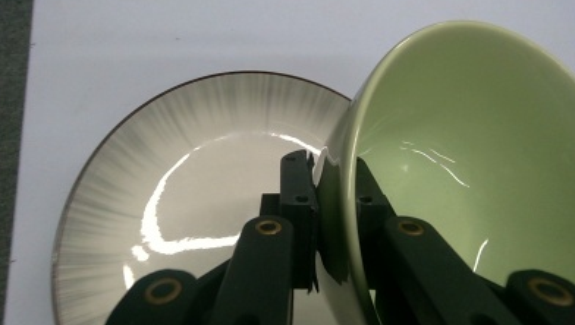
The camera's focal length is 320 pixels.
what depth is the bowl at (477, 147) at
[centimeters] 12.6 cm
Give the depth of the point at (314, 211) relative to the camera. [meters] 0.076 m
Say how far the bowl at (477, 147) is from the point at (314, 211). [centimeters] 8.7 cm
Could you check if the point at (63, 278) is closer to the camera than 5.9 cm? no
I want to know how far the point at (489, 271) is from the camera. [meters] 0.125 m
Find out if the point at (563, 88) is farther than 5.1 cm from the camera yes
